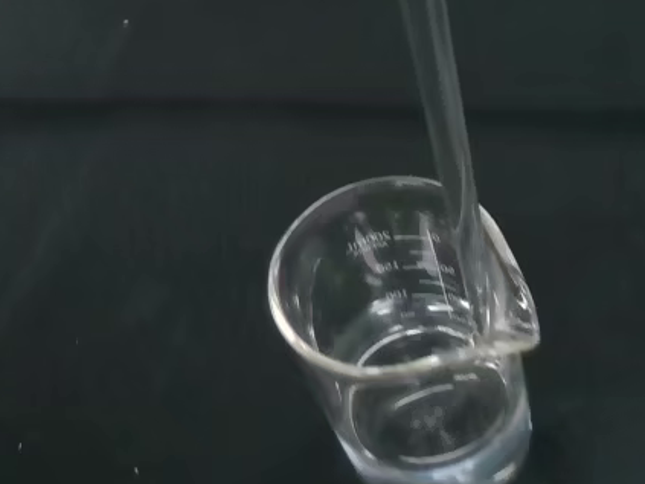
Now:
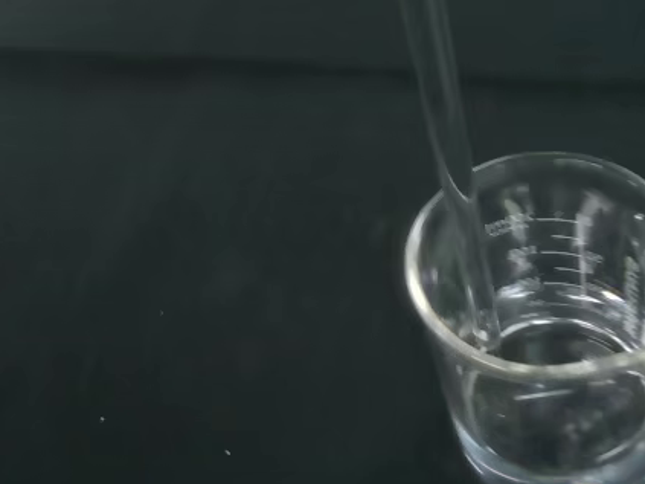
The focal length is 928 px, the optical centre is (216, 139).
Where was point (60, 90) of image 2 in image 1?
out of view
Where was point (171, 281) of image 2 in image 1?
[85, 313]
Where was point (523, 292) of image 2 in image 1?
[390, 306]
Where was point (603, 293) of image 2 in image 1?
[459, 302]
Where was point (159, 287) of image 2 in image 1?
[74, 320]
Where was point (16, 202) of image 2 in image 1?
out of view
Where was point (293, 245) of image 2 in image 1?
[198, 273]
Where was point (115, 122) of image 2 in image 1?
[35, 164]
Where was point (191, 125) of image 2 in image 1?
[106, 164]
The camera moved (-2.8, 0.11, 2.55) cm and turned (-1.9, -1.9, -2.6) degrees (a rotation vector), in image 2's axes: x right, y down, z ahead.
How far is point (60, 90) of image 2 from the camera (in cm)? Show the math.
Same point in image 1: out of view, so can't triangulate
Estimated depth ≈ 49.0 cm
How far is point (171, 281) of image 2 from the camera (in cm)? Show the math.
Same point in image 1: (85, 313)
Lens distortion: small
Without the rotation = (85, 313) rotated by (1.9, 1.9, 2.6) degrees = (110, 275)
Parallax in x = 110 - 171 = -61 px
Pixels from centre = 110 - 216 = -106 px
Depth = (focal length · move right - pixels from centre · move ahead) / parallax = (928 · (-2.8) - (-106) · 2.55) / (-61) = (-2598.4 - (-270.3)) / (-61) = -2328.1 / (-61) = 38.2 cm
